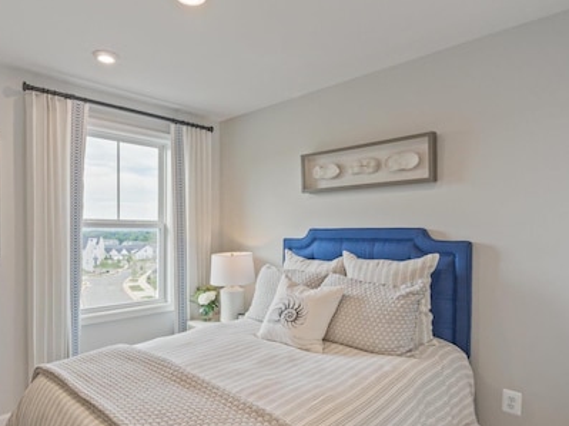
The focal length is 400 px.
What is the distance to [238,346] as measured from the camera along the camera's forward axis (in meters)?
2.18

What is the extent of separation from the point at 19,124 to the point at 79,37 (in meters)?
0.85

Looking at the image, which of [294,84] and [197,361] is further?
[294,84]

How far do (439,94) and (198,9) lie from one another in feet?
4.98

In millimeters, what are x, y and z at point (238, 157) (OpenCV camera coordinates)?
(-446, -516, 3852)

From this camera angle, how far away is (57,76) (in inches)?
111

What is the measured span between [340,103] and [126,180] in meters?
1.85

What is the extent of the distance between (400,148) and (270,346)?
1.52 meters

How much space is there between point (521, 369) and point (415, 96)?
1.73 meters

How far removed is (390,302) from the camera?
2199 millimetres

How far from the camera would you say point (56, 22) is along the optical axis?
7.00 feet

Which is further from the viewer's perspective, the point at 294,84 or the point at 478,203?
the point at 294,84

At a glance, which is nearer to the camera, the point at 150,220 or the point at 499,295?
the point at 499,295

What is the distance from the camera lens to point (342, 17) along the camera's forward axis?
2219 millimetres

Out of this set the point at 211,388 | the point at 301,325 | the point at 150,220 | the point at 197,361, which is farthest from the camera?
the point at 150,220

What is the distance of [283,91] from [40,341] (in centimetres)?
259

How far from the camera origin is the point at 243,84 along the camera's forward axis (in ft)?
10.2

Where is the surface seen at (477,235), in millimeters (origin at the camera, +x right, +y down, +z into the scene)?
(1105, 142, 2440)

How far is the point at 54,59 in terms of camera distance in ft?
8.40

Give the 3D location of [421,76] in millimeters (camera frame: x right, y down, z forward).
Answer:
(854, -857, 2719)

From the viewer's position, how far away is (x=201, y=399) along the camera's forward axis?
1443 millimetres

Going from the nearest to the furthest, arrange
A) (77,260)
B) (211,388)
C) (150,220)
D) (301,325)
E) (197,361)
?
1. (211,388)
2. (197,361)
3. (301,325)
4. (77,260)
5. (150,220)

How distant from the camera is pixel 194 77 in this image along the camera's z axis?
293cm
